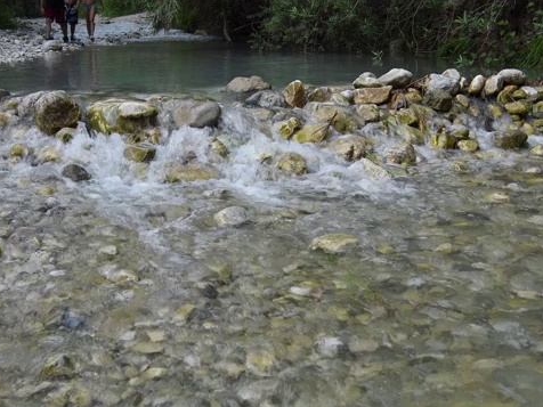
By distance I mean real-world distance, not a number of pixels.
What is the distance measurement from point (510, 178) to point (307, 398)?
121 inches

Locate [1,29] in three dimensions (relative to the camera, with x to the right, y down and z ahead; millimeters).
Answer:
(-6757, -4372, 15688)

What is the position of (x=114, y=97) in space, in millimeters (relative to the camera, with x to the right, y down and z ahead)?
(-1572, -1063, 6275)

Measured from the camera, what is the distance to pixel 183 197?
415 cm

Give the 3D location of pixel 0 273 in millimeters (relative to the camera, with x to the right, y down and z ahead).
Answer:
(-1259, 323, 2911)

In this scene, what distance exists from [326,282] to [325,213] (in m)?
1.01

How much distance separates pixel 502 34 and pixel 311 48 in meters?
3.77

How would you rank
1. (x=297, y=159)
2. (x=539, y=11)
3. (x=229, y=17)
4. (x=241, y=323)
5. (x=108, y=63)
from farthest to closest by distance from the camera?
(x=229, y=17)
(x=108, y=63)
(x=539, y=11)
(x=297, y=159)
(x=241, y=323)

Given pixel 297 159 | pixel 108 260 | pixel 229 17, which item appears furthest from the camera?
pixel 229 17

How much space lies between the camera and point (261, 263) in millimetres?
3051

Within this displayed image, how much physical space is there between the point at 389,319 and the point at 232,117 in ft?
11.0

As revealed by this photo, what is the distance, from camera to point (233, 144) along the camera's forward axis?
520 cm

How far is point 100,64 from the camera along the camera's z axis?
9.42 meters

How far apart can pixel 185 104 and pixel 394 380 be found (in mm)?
3839

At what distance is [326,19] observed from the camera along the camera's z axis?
438 inches

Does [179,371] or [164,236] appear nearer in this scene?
[179,371]

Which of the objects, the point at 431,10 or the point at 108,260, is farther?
the point at 431,10

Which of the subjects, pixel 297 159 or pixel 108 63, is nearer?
pixel 297 159

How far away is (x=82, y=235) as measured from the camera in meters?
3.40

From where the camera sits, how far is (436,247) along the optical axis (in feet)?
10.4

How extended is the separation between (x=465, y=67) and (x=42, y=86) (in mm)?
5622

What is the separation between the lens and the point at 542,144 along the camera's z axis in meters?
5.51

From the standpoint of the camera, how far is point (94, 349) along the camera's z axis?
229 cm
